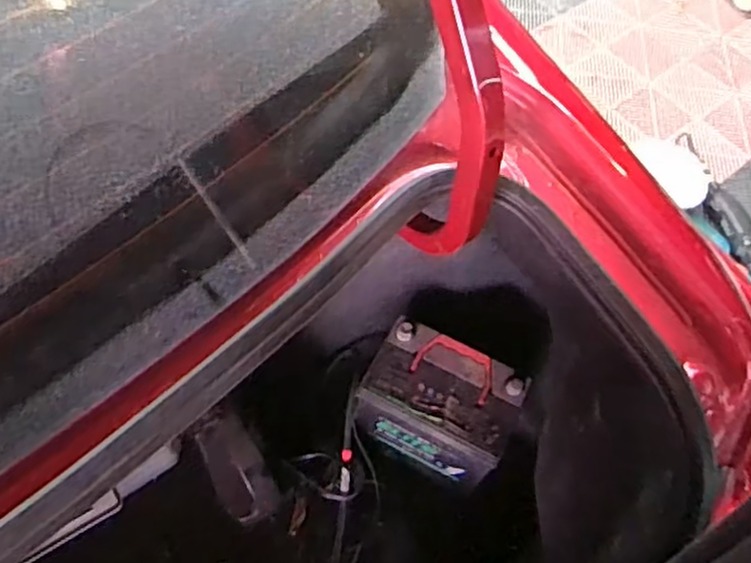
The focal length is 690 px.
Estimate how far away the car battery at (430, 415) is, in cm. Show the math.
Edges: (367, 368), (508, 440)
Real span ≈ 21.1 cm
Apparent span = √((508 - 367)² + (440 - 368)²) = 158 px
Distance = focal length × real span / apparent span = 690 × 21.1 / 158 = 92.1 cm
